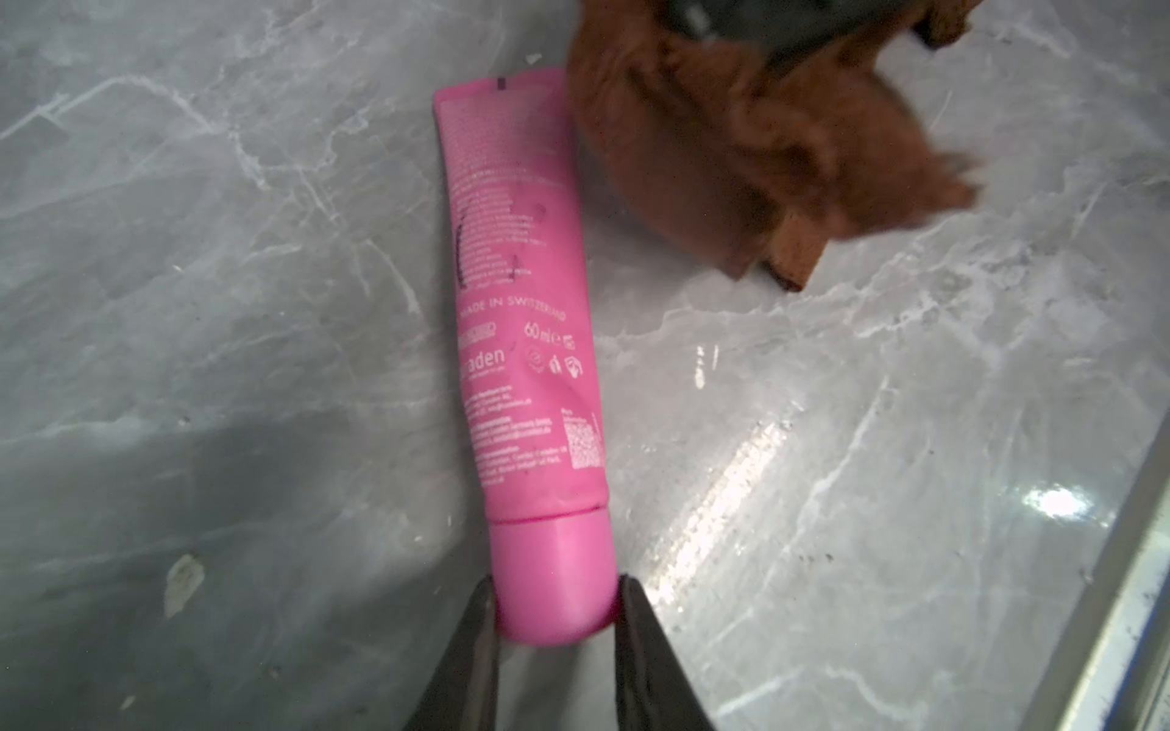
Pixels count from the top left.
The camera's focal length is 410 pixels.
Operator: How big is the pink toothpaste tube at <524, 316> along its longest side?
a) 0.149 m
b) 0.234 m
Robot: a
Operator: How wide does the hand have to open to take the pink toothpaste tube at <524, 316>?
a) 0.036 m
b) 0.066 m
Robot: a
Operator: Straight-line distance, the grey marble table at <190, 253> to the pink toothpaste tube at <524, 316>?
a) 0.165 m
b) 0.265 m
c) 0.102 m
Robot: c
